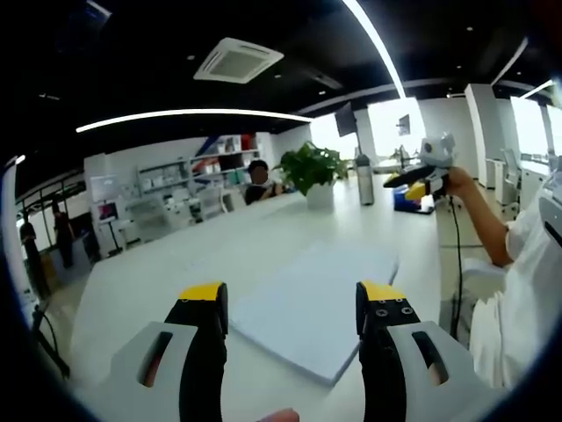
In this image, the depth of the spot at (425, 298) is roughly 0.2 meters.
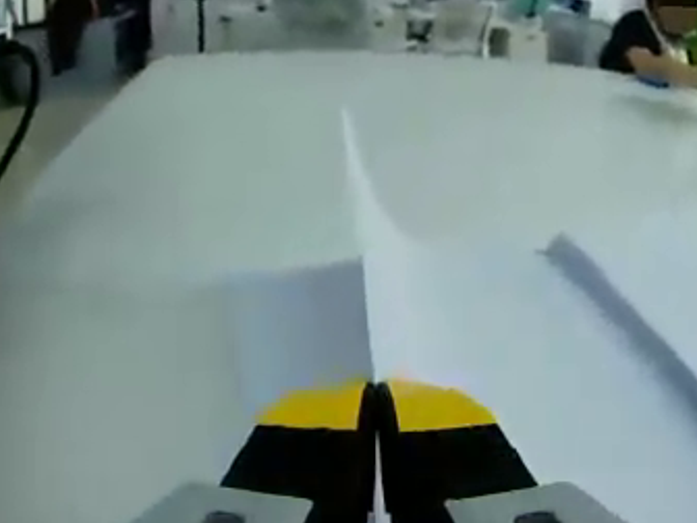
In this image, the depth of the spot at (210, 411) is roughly 0.2 meters.
